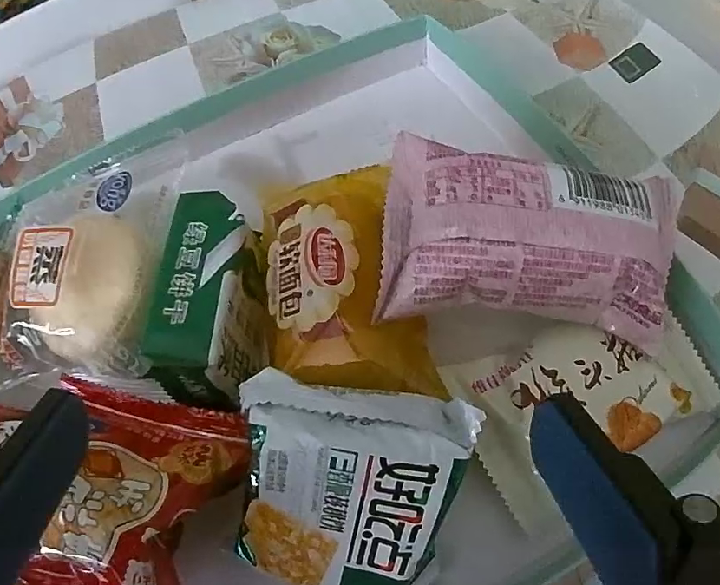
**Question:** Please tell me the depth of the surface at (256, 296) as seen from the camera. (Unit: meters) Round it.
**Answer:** 0.17 m

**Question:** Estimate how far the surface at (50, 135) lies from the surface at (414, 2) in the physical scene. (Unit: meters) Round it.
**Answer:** 0.24 m

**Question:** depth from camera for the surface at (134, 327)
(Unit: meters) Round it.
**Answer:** 0.17 m

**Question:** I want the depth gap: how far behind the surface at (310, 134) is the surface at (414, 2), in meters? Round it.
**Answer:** 0.05 m

